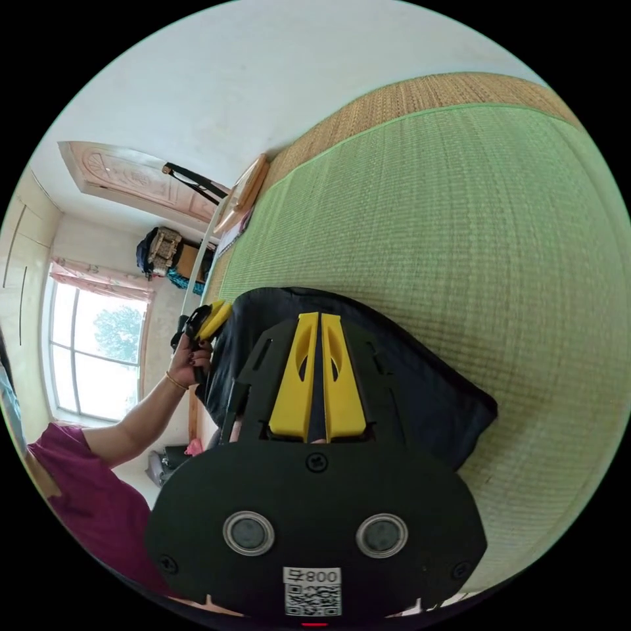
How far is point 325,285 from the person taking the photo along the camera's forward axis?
34.0 centimetres

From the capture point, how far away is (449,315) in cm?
18.3

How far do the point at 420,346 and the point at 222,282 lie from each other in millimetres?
916

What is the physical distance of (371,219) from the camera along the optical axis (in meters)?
0.289

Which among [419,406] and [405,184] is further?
[405,184]

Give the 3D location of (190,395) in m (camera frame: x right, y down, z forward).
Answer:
(-2.751, 1.607, 3.172)

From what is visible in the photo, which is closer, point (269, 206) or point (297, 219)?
point (297, 219)

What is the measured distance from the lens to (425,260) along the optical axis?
0.702ft

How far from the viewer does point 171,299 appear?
283.9cm

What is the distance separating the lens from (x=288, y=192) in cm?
54.7

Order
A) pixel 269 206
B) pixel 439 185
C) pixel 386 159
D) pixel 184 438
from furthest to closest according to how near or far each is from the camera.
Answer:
pixel 184 438 > pixel 269 206 > pixel 386 159 > pixel 439 185

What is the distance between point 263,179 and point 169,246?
7.257 feet

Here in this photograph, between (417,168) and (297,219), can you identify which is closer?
(417,168)

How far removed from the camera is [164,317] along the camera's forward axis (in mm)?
2775

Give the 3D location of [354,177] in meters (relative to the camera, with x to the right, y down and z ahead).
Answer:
(0.078, -0.320, 0.336)

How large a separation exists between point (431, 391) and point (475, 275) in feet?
0.466

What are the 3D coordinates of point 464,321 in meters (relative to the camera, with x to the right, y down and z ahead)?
(0.163, 0.001, 0.169)

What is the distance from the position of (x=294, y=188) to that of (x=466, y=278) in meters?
0.578

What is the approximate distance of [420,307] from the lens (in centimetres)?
21.0

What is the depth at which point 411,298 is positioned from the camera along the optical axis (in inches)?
8.67

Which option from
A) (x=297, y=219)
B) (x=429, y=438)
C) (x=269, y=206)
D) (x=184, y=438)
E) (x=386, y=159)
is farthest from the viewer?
(x=184, y=438)

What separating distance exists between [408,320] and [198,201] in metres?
2.329

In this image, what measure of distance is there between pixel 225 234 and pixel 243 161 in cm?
51.8
